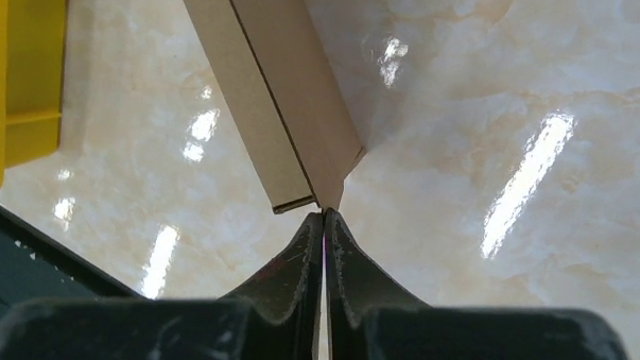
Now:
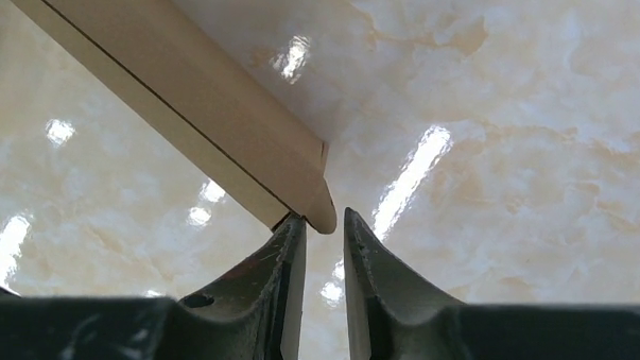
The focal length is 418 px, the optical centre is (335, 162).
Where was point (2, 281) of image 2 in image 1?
[112, 271]
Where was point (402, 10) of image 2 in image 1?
out of view
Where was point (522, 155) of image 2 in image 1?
[574, 125]
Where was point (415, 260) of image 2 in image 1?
[462, 247]
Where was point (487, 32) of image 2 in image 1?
out of view
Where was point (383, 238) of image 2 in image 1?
[425, 225]
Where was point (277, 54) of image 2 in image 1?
hidden
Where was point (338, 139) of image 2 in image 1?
[367, 127]
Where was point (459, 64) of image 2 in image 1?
[485, 33]
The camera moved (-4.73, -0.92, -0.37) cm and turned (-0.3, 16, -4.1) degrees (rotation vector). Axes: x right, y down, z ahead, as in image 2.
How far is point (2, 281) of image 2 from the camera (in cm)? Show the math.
In image 1: (112, 271)
Lens distortion: small
Corrected for the turn = (112, 271) rotated by (0.3, -16, 4.1) degrees = (-79, 269)
Shift in x = -79 - 2 = -81 px
Pixels from centre = -79 - 335 = -414 px
Depth = (focal length * move right - pixels from centre * move ahead) / shift = (418 * (-4.73) - (-414) * (-0.37)) / (-81) = (-1977.14 - 153.18) / (-81) = -2130.32 / (-81) = 26.3 cm
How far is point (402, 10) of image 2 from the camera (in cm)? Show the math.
In image 1: out of view, so can't triangulate
Depth ~ 21.8 cm
